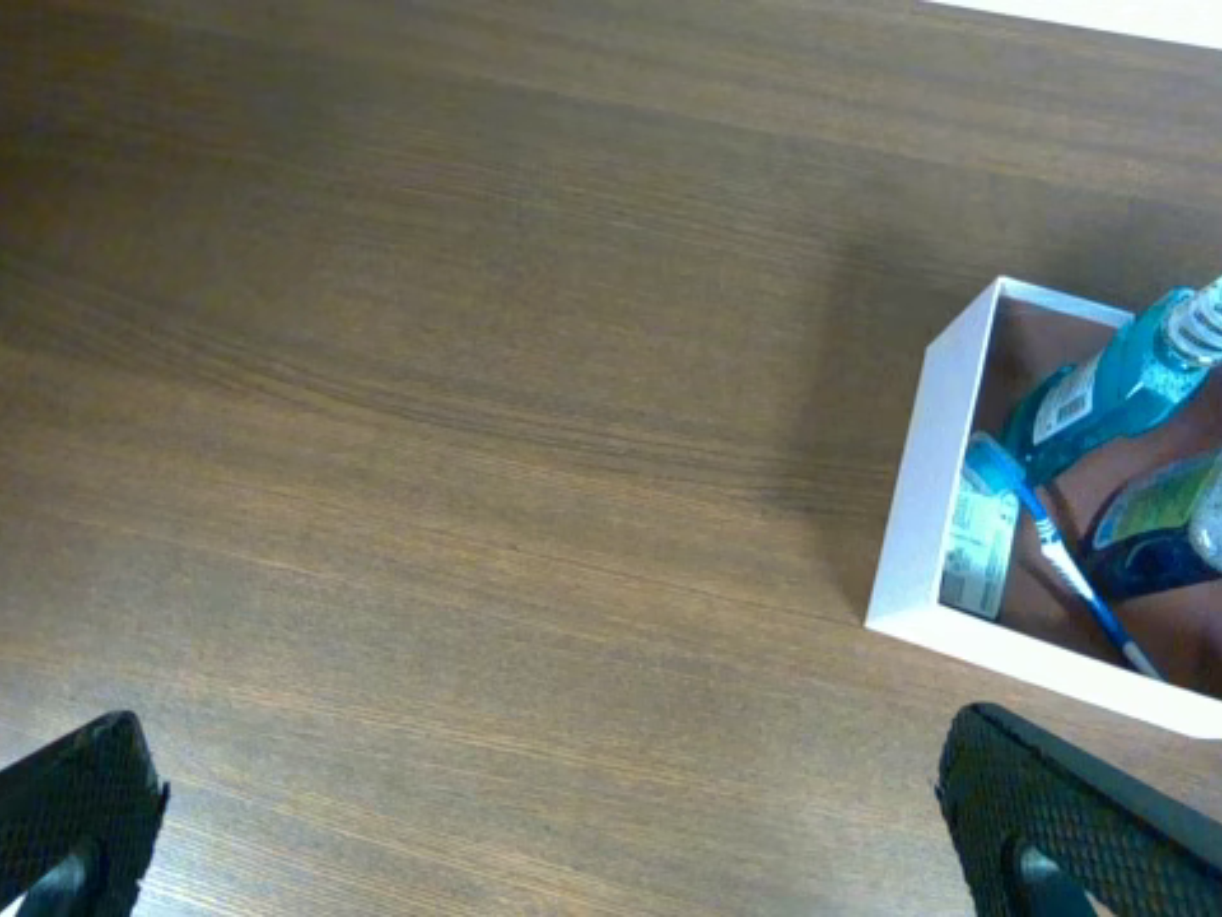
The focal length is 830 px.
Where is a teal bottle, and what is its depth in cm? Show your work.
Position in the image: (1108, 396)
Edges: (1117, 331), (1173, 411)
Apparent size = sqrt((1173 - 1117)^2 + (411 - 331)^2) = 98 px
Real size ≈ 4.7 cm
Depth = focal length * real size / apparent size = 830 * 4.7 / 98 = 39.8 cm
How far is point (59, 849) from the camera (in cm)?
7.7
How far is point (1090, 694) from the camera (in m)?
0.441
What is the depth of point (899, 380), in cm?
52.9
